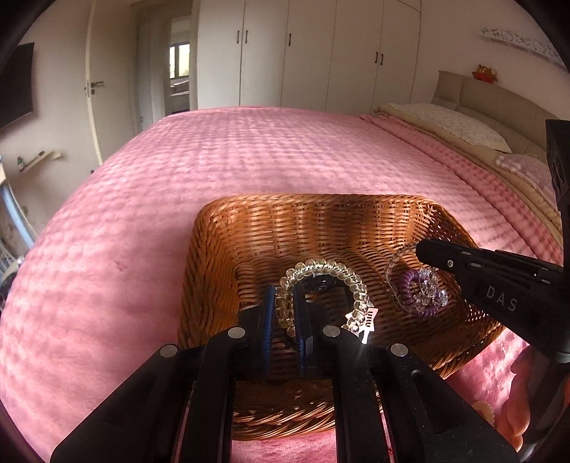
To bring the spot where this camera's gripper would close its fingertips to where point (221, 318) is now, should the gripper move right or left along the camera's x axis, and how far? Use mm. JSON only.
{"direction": "left", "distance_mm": 42}

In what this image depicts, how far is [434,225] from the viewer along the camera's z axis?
23.4 cm

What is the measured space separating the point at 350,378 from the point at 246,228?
175 mm

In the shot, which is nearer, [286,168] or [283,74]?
[286,168]

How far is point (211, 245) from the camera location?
0.555 ft

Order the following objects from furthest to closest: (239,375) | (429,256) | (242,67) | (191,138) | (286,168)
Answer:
1. (242,67)
2. (191,138)
3. (286,168)
4. (429,256)
5. (239,375)

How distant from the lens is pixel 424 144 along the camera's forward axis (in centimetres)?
76.9

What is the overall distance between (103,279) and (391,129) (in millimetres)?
1179

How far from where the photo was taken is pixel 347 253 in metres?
0.234

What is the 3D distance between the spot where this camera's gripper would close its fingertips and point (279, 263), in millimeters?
86

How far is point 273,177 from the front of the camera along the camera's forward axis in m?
0.365

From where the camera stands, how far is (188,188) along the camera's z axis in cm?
32.2

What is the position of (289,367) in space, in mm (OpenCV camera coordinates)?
(3, 95, 138)

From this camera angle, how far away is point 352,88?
5.310ft

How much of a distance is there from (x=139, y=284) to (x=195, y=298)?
11.1 cm

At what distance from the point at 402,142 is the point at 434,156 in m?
0.156

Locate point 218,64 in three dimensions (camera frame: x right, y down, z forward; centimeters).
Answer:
(-52.6, -135.6, 129.2)

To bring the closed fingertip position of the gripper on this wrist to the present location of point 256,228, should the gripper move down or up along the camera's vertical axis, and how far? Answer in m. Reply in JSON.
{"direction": "up", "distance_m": 0.042}

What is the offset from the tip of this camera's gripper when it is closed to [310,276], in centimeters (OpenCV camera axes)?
(1.8, -0.7, 1.7)

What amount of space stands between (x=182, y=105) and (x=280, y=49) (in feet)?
9.737

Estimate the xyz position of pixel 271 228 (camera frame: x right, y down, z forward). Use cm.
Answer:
(-1.3, -0.8, 21.8)

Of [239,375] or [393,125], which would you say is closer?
[239,375]

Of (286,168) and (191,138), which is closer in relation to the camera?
(286,168)

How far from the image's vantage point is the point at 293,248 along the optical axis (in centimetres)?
22.8

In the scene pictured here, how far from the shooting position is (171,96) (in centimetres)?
311.8

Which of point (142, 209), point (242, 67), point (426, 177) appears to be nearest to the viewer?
point (142, 209)

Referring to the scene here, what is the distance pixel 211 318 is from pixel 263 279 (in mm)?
83
